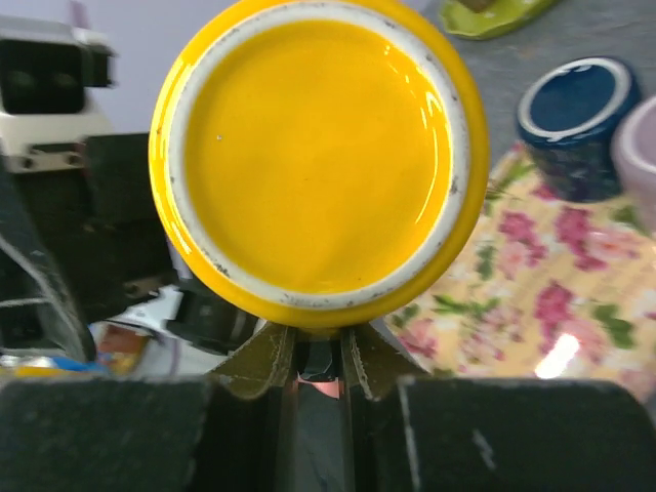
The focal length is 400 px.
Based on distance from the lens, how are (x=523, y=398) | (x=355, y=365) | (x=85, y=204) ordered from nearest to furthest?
(x=523, y=398), (x=355, y=365), (x=85, y=204)

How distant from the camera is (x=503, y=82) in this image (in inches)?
18.52

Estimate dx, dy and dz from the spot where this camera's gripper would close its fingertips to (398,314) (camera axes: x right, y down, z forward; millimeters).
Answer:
(80, 52, 286)

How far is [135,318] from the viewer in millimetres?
484

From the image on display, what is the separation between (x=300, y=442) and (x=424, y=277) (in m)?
0.420

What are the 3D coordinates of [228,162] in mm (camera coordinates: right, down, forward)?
(-23, -20, 93)

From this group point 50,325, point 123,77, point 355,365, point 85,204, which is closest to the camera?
point 355,365

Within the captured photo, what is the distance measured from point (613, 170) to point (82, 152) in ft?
1.195

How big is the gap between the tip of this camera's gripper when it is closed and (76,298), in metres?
0.098

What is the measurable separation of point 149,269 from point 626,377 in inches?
13.01

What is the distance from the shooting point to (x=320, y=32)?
87 millimetres

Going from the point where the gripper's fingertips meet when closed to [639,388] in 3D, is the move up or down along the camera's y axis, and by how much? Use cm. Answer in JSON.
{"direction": "down", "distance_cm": 7.6}

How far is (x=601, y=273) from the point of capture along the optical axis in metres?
0.313

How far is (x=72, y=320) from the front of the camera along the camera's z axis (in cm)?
15.0

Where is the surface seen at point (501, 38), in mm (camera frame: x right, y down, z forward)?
(223, -264, 502)

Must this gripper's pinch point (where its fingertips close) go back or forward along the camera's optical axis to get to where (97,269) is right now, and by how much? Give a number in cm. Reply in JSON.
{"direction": "forward", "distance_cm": 7.2}

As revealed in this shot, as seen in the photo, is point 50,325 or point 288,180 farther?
point 50,325

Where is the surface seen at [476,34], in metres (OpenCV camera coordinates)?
(0.194, -0.274, 0.512)

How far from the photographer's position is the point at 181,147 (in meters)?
0.090

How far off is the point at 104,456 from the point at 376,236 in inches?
2.89

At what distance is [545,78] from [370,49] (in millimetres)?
299

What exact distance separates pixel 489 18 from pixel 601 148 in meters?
0.325

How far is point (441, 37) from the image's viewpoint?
0.090 metres

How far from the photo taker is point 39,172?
0.207 m

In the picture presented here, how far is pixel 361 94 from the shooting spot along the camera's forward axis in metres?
0.091

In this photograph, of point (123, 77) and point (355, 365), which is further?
point (123, 77)

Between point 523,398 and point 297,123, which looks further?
point 297,123
